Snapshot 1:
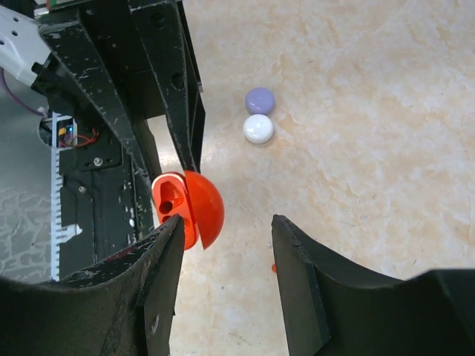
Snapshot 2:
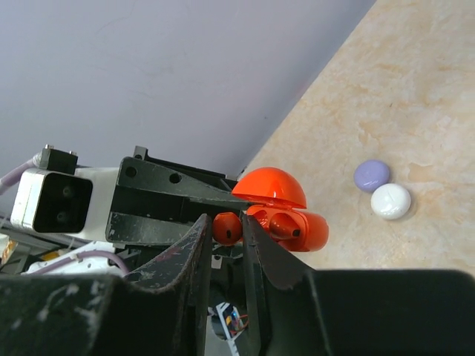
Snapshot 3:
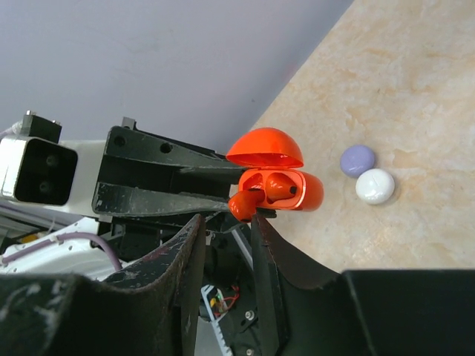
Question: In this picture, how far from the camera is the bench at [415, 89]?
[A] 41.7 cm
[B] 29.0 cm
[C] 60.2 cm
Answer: [A]

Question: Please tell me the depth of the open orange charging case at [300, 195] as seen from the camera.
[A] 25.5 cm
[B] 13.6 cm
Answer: [B]

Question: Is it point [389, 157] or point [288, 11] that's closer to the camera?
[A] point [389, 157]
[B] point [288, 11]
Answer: [A]

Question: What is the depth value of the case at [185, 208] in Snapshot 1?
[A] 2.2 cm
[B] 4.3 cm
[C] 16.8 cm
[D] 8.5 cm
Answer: [C]

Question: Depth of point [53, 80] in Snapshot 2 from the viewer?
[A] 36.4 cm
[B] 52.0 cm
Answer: [B]

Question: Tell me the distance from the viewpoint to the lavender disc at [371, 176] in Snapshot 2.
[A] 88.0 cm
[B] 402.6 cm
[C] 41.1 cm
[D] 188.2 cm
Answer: [C]

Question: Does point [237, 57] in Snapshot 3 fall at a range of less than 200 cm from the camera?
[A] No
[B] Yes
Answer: [B]

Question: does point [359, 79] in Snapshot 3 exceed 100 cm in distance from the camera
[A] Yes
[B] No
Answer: [B]

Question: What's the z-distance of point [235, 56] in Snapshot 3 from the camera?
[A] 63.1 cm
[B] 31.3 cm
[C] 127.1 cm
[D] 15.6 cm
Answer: [A]

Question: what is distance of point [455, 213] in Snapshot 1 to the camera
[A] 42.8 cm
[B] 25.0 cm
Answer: [A]

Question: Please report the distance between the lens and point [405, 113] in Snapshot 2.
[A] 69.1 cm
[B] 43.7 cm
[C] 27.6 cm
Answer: [B]

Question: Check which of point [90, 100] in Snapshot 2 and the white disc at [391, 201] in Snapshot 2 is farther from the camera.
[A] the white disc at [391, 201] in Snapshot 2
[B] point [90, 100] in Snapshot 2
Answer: [B]

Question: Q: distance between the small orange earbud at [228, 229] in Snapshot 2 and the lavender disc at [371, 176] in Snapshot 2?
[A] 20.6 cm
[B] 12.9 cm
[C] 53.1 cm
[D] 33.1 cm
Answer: [D]

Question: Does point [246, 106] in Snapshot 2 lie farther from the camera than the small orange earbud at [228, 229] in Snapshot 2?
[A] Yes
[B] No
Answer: [A]

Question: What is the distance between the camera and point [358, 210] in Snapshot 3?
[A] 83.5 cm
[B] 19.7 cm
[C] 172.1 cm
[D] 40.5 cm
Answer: [D]

